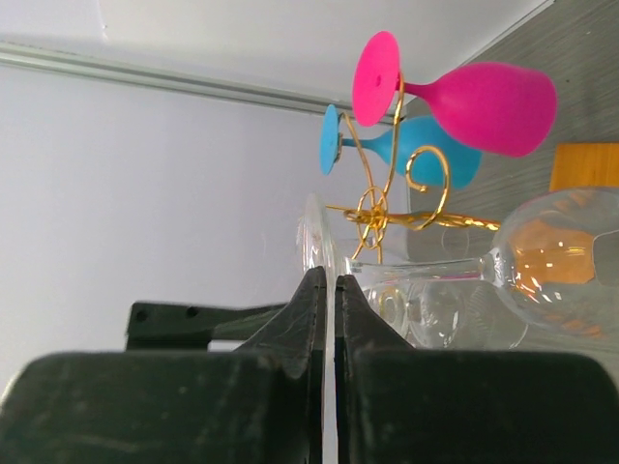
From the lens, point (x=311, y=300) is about 11 centimeters away.
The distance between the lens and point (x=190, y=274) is 80 centimeters.
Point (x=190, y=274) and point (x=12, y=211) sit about 30 centimeters from each other.
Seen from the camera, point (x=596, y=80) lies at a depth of 50 centimeters.
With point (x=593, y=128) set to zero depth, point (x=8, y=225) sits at 21 centimeters.
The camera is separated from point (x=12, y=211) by 71 centimeters.
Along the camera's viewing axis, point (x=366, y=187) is 95 centimeters out.
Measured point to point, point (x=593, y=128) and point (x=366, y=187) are 51 centimeters apart.
